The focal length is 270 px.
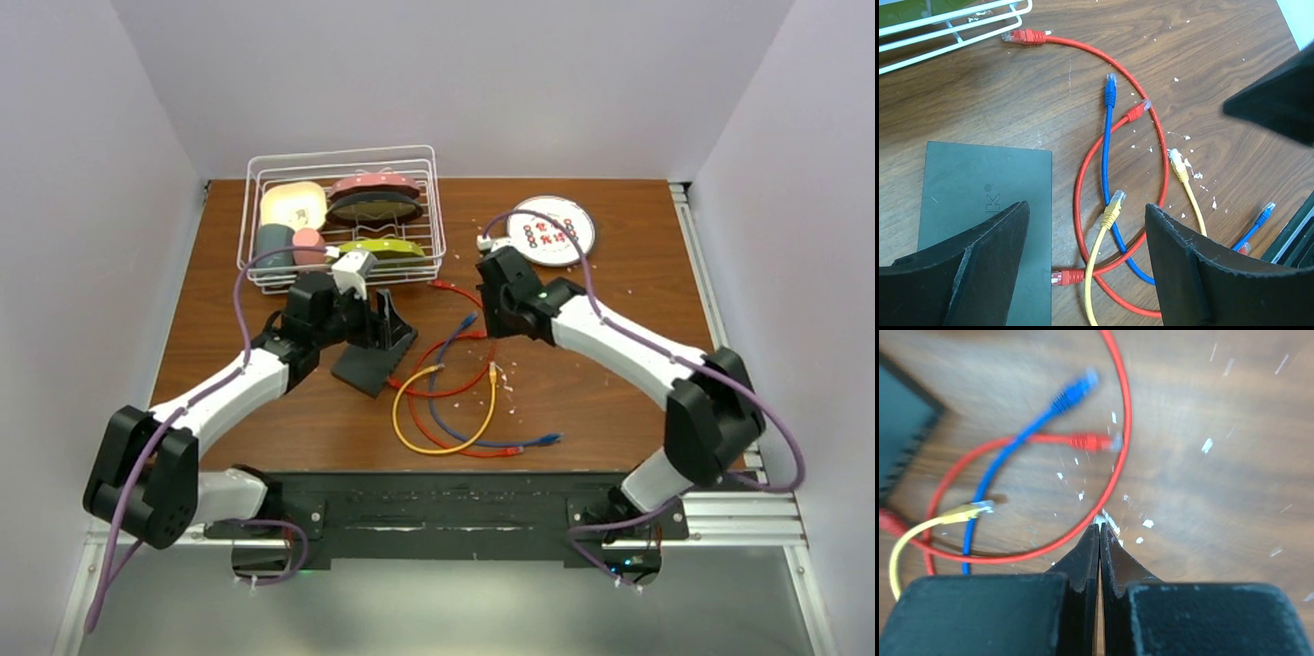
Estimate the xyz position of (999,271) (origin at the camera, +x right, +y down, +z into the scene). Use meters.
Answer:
(-0.041, 0.042, 0.105)

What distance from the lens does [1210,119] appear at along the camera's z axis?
1.266ft

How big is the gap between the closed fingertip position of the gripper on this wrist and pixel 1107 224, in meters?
0.122

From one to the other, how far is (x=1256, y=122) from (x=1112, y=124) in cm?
14.6

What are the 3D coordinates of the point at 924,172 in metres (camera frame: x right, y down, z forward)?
(-0.133, 0.005, 0.198)

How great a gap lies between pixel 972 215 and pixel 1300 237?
493 millimetres

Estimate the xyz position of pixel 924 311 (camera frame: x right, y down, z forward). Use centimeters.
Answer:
(-4.1, 3.4, 6.0)

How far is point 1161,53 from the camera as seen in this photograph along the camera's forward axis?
1.194 ft

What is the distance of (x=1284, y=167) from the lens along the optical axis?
1.482 ft

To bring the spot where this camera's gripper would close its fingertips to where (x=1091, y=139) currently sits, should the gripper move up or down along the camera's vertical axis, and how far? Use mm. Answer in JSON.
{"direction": "up", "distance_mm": 53}

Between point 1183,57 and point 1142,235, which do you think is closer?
point 1142,235

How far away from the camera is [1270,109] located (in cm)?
20.6

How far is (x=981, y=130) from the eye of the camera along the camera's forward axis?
0.244m

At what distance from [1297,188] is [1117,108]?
14.53 inches

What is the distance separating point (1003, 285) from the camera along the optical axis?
11.0 cm

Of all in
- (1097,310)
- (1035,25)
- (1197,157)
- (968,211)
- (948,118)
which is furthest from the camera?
(1197,157)

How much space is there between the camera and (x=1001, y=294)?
0.107 meters

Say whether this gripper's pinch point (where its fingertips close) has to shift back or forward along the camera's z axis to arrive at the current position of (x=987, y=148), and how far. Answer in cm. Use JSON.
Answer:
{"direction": "forward", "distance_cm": 7.1}

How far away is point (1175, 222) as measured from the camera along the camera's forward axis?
113 mm

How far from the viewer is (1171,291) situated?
0.097 meters

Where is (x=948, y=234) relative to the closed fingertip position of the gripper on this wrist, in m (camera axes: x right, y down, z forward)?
(-0.107, 0.028, 0.049)

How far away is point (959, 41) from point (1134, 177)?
0.218 meters

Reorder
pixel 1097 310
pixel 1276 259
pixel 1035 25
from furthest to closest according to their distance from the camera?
pixel 1276 259 > pixel 1035 25 > pixel 1097 310

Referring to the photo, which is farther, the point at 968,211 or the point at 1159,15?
the point at 1159,15

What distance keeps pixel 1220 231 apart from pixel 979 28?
375 mm

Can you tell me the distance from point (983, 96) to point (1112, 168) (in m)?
0.150

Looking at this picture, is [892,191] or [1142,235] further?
[1142,235]
